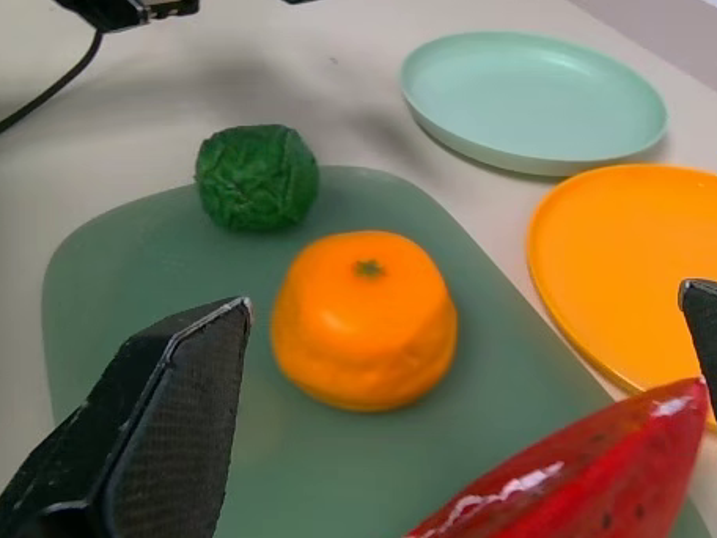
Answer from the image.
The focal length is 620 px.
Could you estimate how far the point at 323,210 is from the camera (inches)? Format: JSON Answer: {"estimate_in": 13.8}
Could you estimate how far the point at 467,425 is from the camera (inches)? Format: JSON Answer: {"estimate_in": 9.9}
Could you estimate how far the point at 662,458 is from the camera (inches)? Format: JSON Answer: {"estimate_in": 7.2}
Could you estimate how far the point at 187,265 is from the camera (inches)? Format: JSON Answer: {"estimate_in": 12.3}
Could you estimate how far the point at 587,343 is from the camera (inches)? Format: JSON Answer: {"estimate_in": 11.0}
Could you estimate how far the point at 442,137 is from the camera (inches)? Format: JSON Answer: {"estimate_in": 16.0}
